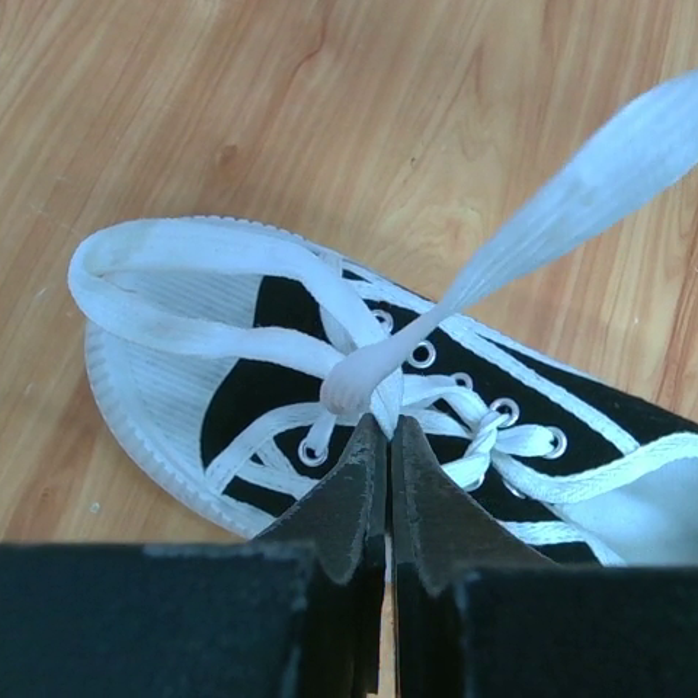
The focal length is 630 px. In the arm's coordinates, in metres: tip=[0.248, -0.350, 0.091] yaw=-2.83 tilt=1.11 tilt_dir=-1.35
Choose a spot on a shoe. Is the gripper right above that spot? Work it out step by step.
Shoe: at (229, 309)
Where the gripper would land: (352, 449)
Offset right in the image: about -0.042 m
Offset up in the image: about 0.037 m
Image right, in the arm's axes = (cos(yaw), sin(yaw)) = (cos(-2.83), sin(-2.83)) = (-0.952, -0.307)
Image up, in the arm's axes = (-sin(yaw), cos(yaw)) = (0.307, -0.952)
Move = offset right * image right + offset up * image up = -0.042 * (-0.952, -0.307) + 0.037 * (0.307, -0.952) = (0.051, -0.022) m
New position = tip + move = (0.248, -0.350) + (0.051, -0.022) = (0.299, -0.372) m
Length of the move = sqrt(0.051^2 + (-0.022)^2) = 0.056 m
Lined up (within 0.02 m)? 0.056 >= 0.02, so no
